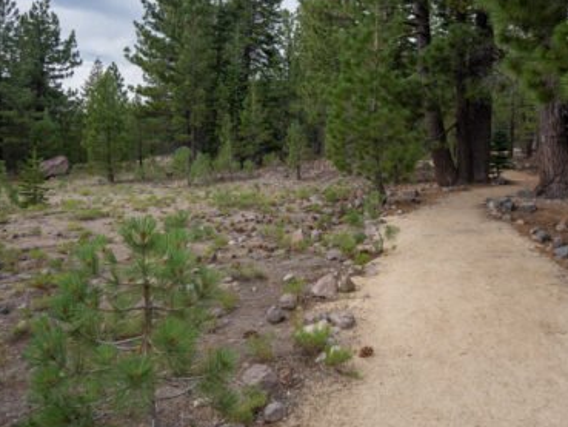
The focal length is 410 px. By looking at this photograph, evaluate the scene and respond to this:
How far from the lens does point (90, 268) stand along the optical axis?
2353 mm

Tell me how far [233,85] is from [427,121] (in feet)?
52.0

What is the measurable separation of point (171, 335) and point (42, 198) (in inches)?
523

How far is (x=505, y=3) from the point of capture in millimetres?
3675

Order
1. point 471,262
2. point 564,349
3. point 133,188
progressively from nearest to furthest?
point 564,349 → point 471,262 → point 133,188

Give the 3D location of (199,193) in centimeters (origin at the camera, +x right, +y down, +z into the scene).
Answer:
(-296, -82, 1565)

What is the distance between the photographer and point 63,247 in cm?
788

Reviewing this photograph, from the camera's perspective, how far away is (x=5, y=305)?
539cm

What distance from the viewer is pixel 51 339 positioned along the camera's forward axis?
221 cm

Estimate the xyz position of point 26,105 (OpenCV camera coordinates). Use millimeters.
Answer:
(-16817, -7386, 29429)

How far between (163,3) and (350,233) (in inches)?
763

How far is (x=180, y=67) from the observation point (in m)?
21.1

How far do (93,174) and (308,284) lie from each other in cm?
2448

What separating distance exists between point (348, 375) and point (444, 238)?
390 cm

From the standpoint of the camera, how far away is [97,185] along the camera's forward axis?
20.7 m

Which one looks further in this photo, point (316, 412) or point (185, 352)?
point (316, 412)

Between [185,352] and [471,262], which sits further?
[471,262]

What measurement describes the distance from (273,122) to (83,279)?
23.5 meters

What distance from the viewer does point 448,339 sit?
366 cm

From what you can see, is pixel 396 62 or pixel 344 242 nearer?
pixel 344 242

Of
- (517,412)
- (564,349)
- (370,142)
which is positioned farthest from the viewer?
(370,142)

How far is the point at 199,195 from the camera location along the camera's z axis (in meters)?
15.0

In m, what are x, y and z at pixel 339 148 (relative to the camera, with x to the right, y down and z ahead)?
(1.31, -1.49, 9.19)
